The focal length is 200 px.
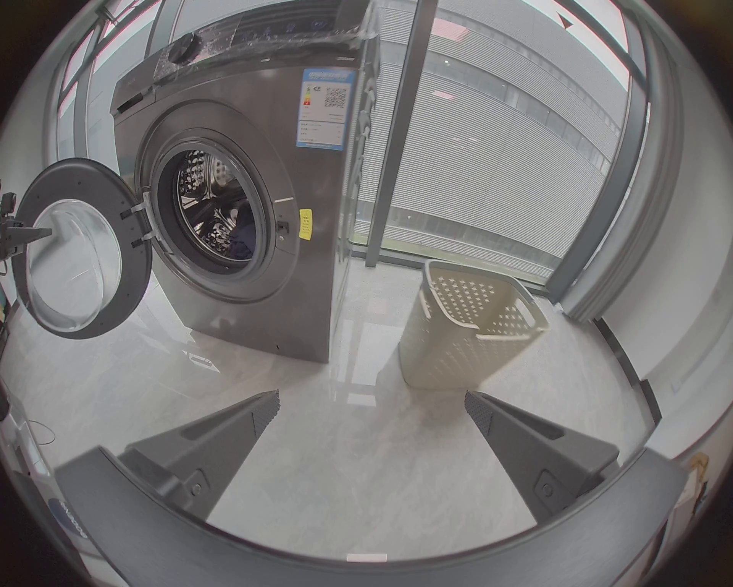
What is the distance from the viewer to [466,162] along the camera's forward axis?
0.792 metres

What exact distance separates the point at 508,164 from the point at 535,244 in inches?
23.42

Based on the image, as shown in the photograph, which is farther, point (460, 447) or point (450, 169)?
point (450, 169)

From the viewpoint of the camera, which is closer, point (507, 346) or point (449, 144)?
point (507, 346)

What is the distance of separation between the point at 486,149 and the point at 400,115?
1.484 ft

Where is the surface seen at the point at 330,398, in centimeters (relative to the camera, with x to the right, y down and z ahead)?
(-11.3, 31.6, 54.9)

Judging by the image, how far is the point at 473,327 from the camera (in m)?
0.391

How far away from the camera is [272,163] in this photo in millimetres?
253

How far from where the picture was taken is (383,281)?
1039mm

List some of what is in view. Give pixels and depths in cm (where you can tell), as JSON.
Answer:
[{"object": "basket", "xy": [469, 329], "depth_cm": 39.5}, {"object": "open door", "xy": [72, 245]}]

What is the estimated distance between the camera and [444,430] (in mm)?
515

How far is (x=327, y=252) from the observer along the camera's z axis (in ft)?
1.137

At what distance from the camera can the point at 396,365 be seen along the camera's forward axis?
678 mm

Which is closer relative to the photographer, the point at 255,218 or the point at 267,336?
the point at 255,218

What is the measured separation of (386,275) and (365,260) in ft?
0.581

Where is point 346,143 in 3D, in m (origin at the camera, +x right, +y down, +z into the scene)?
(-0.029, -0.207, 0.233)

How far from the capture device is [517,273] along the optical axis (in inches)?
48.31

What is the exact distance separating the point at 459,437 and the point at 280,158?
2.657ft
